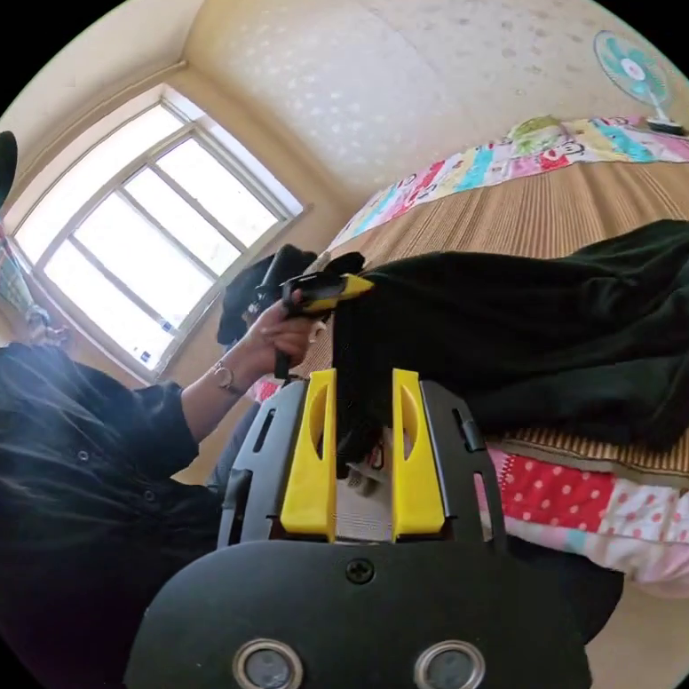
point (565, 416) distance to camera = 157 millimetres
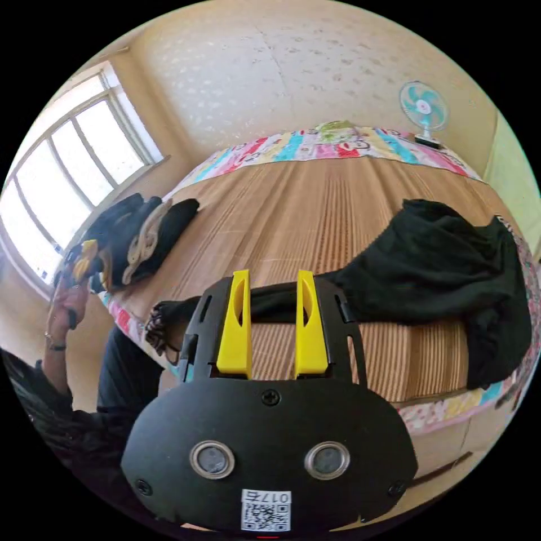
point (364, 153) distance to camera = 500 millimetres
